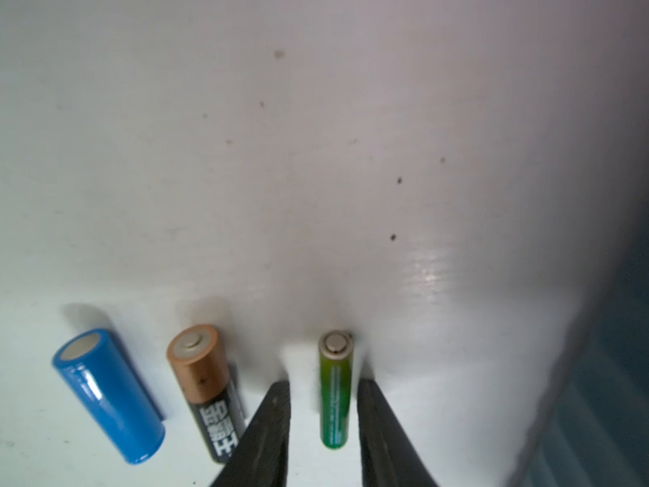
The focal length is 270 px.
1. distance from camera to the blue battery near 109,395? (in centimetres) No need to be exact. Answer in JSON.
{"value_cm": 9}
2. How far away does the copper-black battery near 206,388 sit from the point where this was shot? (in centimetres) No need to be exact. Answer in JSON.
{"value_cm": 8}
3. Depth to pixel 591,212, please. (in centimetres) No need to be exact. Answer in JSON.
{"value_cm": 6}
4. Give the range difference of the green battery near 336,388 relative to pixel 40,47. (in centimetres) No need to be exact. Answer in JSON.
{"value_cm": 3}
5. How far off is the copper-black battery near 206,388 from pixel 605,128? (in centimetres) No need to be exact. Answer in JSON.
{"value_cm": 11}
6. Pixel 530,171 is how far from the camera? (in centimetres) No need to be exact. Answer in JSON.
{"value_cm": 6}
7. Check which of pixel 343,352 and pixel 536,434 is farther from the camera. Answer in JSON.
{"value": "pixel 536,434"}
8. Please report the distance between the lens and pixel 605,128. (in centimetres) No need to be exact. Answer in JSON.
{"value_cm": 5}
